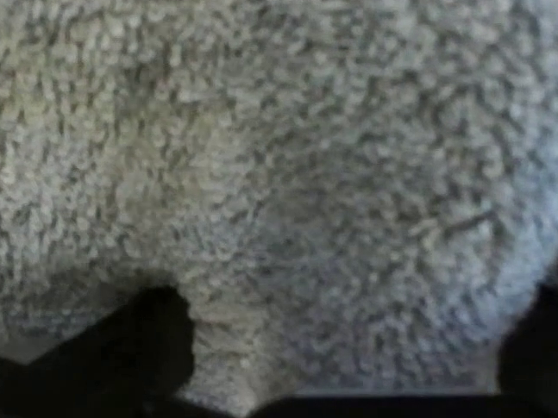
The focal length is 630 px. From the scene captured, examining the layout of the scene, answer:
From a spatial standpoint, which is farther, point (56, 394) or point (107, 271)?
point (107, 271)

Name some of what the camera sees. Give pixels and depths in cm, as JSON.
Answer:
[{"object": "towel", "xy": [212, 110], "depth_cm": 9.8}]

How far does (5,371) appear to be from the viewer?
0.09m

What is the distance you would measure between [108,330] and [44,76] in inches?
1.69

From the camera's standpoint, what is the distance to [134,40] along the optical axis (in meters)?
0.09

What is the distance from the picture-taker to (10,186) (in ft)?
0.33

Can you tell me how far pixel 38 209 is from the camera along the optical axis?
10.1 centimetres

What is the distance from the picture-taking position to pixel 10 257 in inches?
4.08

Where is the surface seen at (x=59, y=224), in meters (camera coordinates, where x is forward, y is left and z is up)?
(0.103, 0.037, -0.003)

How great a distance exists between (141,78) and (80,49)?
10 millimetres

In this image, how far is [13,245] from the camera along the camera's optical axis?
0.10m

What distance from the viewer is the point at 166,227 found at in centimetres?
10.7

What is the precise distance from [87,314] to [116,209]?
0.02 metres

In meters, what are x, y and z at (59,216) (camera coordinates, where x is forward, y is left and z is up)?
(0.102, 0.037, -0.001)

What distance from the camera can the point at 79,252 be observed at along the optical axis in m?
0.11
